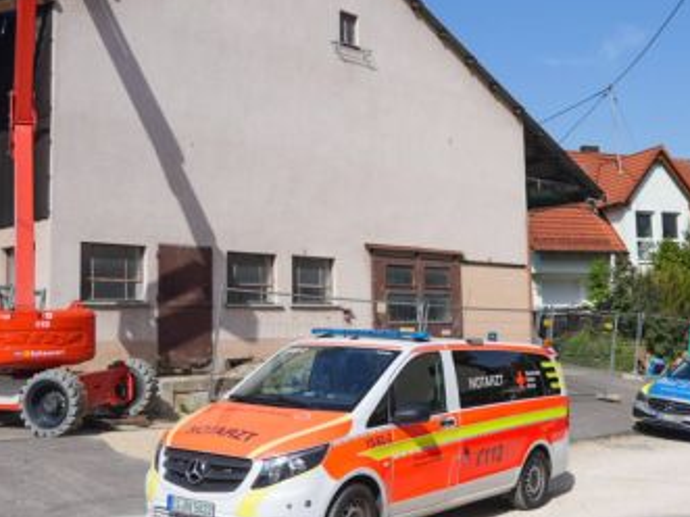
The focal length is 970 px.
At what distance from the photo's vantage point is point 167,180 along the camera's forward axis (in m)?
18.4

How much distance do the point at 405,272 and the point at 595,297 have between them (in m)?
12.2

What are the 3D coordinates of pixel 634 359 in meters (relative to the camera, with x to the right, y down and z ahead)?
(8.34, 2.93, 27.41)

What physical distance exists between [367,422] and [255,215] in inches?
464

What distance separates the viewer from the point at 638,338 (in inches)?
1055

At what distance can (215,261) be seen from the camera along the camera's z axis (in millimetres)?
19107

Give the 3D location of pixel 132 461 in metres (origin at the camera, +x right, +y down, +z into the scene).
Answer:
(-2.58, 2.49, 12.40)

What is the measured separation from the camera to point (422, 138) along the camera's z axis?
77.0ft

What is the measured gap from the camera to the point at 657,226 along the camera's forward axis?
38.5 metres

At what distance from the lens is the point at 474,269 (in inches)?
961

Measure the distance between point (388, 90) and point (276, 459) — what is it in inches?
631

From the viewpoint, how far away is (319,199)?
21074 millimetres

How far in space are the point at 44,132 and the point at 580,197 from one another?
16.5 m

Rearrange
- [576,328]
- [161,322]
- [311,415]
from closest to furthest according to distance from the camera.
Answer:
[311,415]
[161,322]
[576,328]

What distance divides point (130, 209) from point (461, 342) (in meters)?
9.40

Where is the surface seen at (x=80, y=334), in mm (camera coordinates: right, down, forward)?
(-3783, 1092, 14595)

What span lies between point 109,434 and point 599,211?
27.3m

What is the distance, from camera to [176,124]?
18667 mm

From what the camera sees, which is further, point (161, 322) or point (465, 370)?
point (161, 322)

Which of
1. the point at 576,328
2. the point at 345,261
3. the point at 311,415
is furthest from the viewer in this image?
the point at 576,328

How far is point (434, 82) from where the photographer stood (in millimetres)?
24009

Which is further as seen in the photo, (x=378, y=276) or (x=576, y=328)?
(x=576, y=328)
